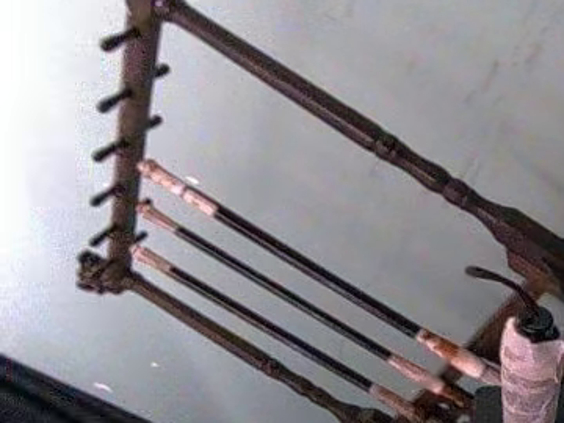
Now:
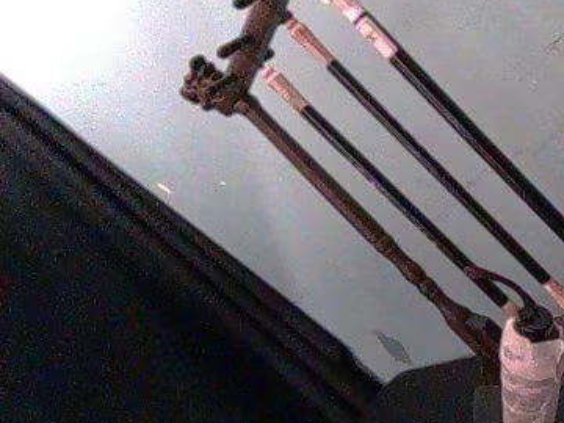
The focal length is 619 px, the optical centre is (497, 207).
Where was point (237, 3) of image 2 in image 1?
[93, 202]
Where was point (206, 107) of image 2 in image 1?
[100, 291]
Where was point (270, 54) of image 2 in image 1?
[142, 235]
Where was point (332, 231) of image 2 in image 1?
[263, 381]
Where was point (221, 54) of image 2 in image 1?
[93, 243]
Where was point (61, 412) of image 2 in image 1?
out of view
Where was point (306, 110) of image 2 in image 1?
[171, 271]
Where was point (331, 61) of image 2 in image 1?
[177, 228]
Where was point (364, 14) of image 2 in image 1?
[186, 188]
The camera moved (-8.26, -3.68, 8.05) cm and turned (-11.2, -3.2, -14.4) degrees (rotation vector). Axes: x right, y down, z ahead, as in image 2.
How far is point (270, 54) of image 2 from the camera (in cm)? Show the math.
In image 1: (142, 235)
Lens distortion: small
With the camera's turn undone = (142, 235) rotated by (11.2, 3.2, 14.4) degrees = (198, 30)
Parallax in x = 198 - 270 = -72 px
Pixels from centre = 198 - 497 = -299 px
Depth = (focal length * move right - pixels from centre * move ahead) / parallax = (619 * (-8.26) - (-299) * 8.05) / (-72) = (-5112.94 - (-2406.95)) / (-72) = -2705.99 / (-72) = 37.6 cm
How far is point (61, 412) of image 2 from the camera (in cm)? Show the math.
In image 1: out of view, so can't triangulate
Estimated depth ~ 83.7 cm
